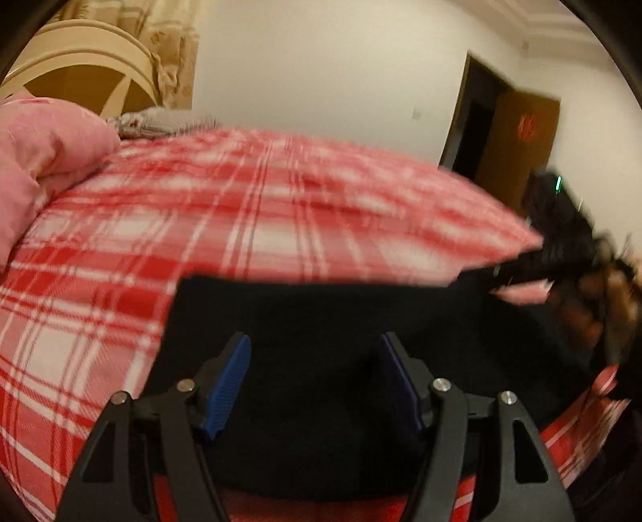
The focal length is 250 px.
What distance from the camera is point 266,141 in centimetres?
78.9

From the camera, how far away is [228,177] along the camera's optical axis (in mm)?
377

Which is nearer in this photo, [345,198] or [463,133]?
[345,198]

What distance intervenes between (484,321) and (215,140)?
2.746 ft

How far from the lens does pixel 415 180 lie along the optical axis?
28.79 inches

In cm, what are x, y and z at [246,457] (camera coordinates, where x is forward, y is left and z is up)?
(8.2, 2.9, -8.1)

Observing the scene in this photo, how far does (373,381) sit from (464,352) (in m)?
0.09

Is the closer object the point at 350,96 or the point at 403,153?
the point at 350,96

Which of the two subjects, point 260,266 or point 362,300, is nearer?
point 362,300

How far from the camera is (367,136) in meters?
2.01

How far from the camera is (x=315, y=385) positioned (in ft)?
0.38

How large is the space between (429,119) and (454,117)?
347 mm

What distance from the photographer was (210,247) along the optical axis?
0.21 m

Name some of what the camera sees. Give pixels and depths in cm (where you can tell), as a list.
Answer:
- pink quilt [48,160]
- grey cloth [160,120]: 69.2 cm
- black pants [321,321]: 14.4 cm
- cream round headboard [92,60]
- brown door [517,136]

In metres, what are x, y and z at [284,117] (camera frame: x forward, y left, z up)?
(1.781, 0.245, 1.332)

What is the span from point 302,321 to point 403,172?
84.9 cm

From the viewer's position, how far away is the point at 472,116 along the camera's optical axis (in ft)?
10.02

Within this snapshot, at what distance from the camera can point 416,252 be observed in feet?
0.93
